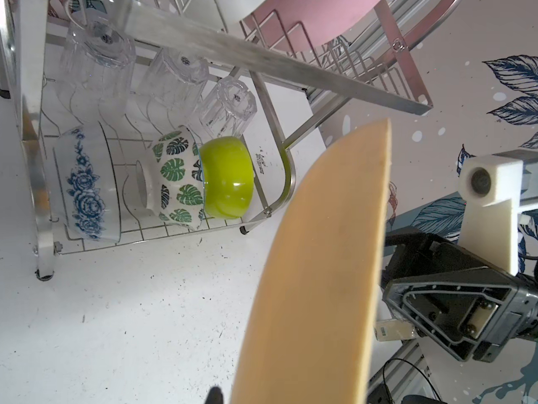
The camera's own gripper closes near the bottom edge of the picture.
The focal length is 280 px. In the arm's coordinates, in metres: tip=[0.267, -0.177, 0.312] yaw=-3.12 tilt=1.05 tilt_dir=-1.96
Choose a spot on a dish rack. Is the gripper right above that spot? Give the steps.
Dish rack: pixel (232, 46)
Where the gripper would land: (83, 391)
Gap right in the image ≈ -0.022 m (measured parallel to the ground, though from here the point appears right of the landing spot)
Gap up in the image ≈ 0.120 m
Image right, in the arm's axes = (cos(yaw), sin(yaw)) = (cos(-3.12), sin(-3.12)) = (-1.000, -0.022)
Image up, in the arm's axes = (-sin(yaw), cos(yaw)) = (0.022, -1.000)
Move = gap right × image right + gap up × image up = -0.022 × (-1.000, -0.022) + 0.120 × (0.022, -1.000) = (0.025, -0.120) m
Target = tip + move = (0.267, -0.177) + (0.025, -0.120) = (0.292, -0.297) m
Length of the move = √(0.025² + (-0.120)²) = 0.123 m
Lined up (within 0.02 m)? 0.123 ≥ 0.02, so no
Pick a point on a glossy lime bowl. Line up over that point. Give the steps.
Glossy lime bowl: pixel (223, 154)
Where the gripper would land: (83, 391)
Gap right in the image ≈ 0.084 m
Gap up in the image ≈ 0.251 m
Image right, in the arm's axes = (cos(yaw), sin(yaw)) = (cos(-3.12), sin(-3.12)) = (-1.000, -0.022)
Image up, in the arm's axes = (-sin(yaw), cos(yaw)) = (0.022, -1.000)
Move = gap right × image right + gap up × image up = 0.084 × (-1.000, -0.022) + 0.251 × (0.022, -1.000) = (-0.078, -0.253) m
Target = tip + move = (0.267, -0.177) + (-0.078, -0.253) = (0.189, -0.430) m
Length of the move = √((-0.078)² + (-0.253)²) = 0.265 m
Lined up already (within 0.02 m)? 0.265 ≥ 0.02, so no
